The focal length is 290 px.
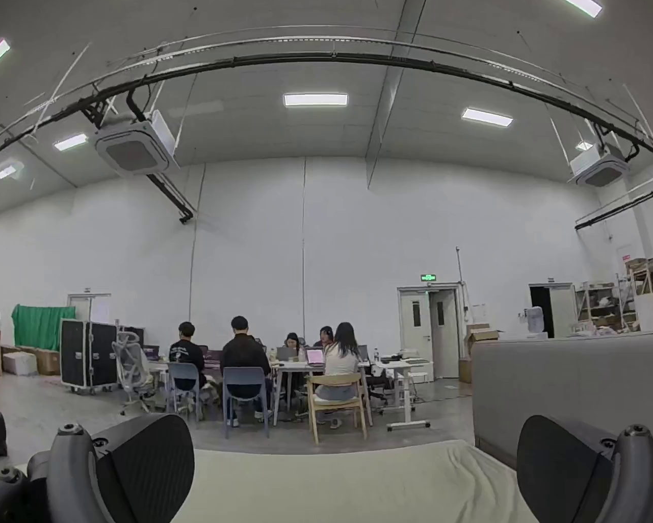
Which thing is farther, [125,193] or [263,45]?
[125,193]

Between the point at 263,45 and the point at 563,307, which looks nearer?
the point at 263,45

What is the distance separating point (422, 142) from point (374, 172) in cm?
141.9

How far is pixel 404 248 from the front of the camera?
21.379ft

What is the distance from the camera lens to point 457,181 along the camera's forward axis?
7094 millimetres

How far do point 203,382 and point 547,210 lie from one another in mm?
9640

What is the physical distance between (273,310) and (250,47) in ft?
16.439

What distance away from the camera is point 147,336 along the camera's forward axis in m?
5.780

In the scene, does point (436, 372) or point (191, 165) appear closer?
point (436, 372)

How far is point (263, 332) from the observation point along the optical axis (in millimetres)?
5895

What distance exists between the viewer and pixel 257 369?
288.9 centimetres

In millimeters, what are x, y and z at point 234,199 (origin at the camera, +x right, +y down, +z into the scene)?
(-2231, -1495, 6731)

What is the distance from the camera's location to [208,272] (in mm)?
6219

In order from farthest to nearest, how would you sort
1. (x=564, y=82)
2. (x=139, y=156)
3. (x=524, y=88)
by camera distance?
(x=564, y=82) → (x=139, y=156) → (x=524, y=88)

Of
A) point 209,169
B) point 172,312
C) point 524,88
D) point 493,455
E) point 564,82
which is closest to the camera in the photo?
point 493,455

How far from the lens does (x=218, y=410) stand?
3878mm

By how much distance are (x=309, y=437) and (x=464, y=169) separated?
7.496m

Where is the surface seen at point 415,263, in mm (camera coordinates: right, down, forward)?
(2021, 33, 6423)

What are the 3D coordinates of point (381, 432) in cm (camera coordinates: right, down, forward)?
(57.6, 189.2, 280.0)

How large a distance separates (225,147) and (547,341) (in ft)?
23.876

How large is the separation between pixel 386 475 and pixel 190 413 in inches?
143.35

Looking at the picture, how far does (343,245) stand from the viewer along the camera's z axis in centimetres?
648.4

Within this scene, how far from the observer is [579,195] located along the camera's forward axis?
735.2cm
